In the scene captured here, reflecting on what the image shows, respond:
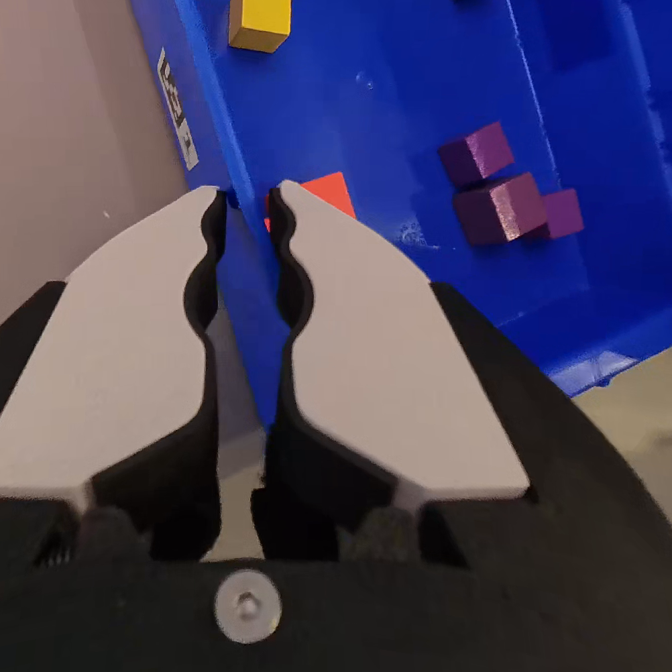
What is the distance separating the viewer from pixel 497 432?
0.08 meters

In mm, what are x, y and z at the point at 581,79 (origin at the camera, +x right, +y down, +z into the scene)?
(110, -120, 252)

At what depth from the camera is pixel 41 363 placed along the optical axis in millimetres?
74

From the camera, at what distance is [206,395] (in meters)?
0.07

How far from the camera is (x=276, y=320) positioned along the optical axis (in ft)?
0.46

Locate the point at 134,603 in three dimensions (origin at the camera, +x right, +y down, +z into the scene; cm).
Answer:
(-1.9, 2.4, 5.2)

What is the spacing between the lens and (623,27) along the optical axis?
23.0 cm

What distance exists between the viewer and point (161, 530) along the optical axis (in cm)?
21.9

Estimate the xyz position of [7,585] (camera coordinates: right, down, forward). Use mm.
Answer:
(-31, 23, 51)

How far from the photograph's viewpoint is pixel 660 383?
0.34 m

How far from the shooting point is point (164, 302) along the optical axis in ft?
0.28

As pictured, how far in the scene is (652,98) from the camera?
0.774ft
